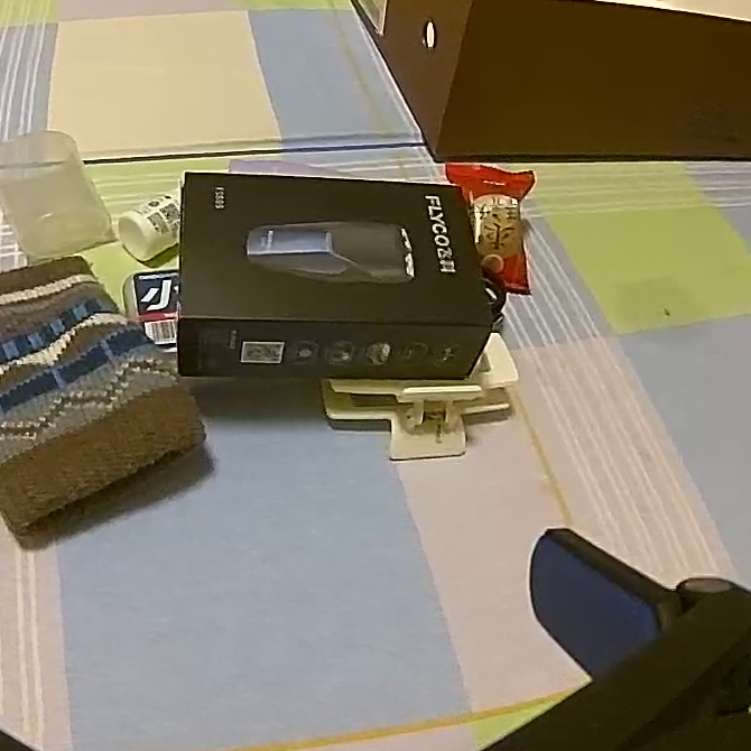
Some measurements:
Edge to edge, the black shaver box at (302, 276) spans 8.6cm.
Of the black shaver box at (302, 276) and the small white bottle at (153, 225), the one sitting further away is the small white bottle.
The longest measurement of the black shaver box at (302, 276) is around 12.5cm.
